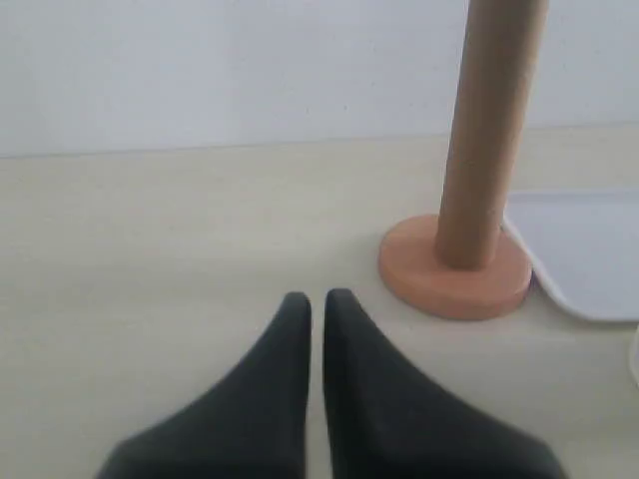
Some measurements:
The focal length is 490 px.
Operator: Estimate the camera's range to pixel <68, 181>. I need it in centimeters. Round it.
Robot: 60 cm
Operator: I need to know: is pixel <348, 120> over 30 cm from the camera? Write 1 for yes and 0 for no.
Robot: 1
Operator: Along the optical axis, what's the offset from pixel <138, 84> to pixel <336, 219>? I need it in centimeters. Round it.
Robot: -11 cm
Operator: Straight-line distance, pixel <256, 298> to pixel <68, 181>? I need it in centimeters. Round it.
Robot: 33 cm
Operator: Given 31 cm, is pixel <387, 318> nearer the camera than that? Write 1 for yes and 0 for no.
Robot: 0
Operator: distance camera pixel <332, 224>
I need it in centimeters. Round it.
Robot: 52 cm
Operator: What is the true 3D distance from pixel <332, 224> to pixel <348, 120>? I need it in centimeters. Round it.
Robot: 23 cm
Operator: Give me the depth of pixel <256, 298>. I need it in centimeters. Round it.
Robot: 42 cm
